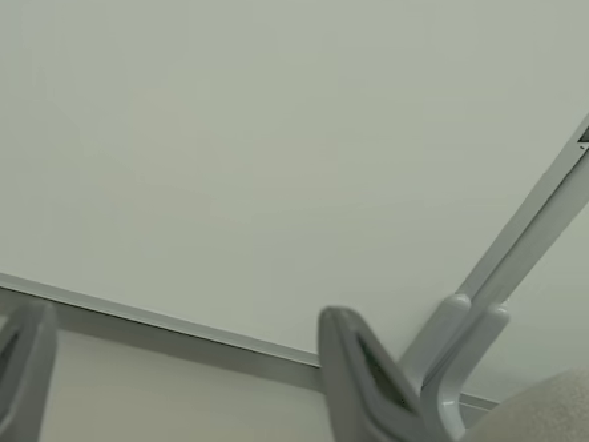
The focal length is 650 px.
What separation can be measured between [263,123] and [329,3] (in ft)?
0.436

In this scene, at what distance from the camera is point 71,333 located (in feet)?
2.693

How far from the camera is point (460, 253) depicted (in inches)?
34.53

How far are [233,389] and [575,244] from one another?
480mm

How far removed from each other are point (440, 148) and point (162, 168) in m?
0.315

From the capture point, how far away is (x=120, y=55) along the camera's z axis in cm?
65.2

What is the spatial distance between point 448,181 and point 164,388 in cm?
43.1

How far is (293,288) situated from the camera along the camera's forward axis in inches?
33.39

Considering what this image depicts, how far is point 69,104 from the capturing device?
662 millimetres

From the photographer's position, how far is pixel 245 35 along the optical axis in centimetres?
67.3

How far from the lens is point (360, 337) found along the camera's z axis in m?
0.100

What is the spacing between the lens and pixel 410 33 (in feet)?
2.345

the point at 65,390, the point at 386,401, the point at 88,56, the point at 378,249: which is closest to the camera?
the point at 386,401

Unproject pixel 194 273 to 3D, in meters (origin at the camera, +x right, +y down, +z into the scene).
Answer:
(-0.122, 0.065, 0.803)

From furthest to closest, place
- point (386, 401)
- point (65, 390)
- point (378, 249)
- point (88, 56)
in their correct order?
1. point (378, 249)
2. point (65, 390)
3. point (88, 56)
4. point (386, 401)

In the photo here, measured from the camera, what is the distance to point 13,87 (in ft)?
2.094

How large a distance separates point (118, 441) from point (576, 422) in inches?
18.33

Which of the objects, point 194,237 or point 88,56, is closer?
point 88,56

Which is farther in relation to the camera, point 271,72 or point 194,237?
point 194,237

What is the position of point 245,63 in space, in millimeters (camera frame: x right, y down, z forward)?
(-51, -160, 688)

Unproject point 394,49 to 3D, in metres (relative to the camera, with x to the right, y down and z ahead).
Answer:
(0.098, -0.173, 0.719)

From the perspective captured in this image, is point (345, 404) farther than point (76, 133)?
No

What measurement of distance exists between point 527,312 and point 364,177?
0.340 meters
